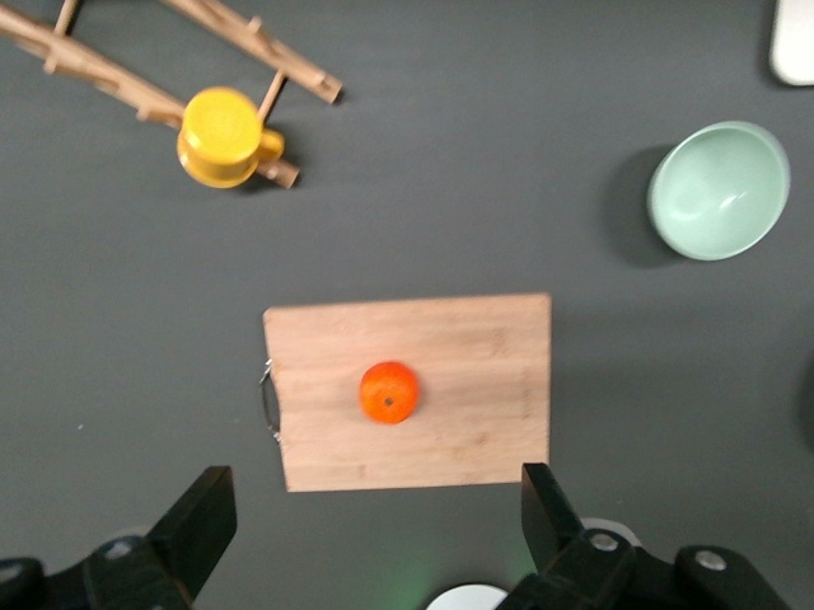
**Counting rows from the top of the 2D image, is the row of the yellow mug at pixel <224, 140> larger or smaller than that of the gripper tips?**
The row number is smaller for the yellow mug at pixel <224, 140>.

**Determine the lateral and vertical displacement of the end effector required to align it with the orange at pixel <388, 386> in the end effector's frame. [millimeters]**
To line the gripper up with the orange at pixel <388, 386> in its own frame, it should move 15 mm left and 53 mm down.

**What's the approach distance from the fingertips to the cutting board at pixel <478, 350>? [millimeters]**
The cutting board at pixel <478, 350>: 414 mm.

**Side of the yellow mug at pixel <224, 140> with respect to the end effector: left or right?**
Left, no doubt.

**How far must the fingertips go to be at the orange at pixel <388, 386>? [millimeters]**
373 mm.

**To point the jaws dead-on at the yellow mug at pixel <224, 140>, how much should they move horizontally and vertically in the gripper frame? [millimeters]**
Move the gripper 156 mm left and 189 mm up.

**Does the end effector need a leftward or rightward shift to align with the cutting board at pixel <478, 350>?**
Right.

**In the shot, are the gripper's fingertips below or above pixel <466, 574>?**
The gripper's fingertips appear above pixel <466, 574> in the shot.

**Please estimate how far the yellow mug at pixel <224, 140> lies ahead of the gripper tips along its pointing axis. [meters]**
0.289 m forward.

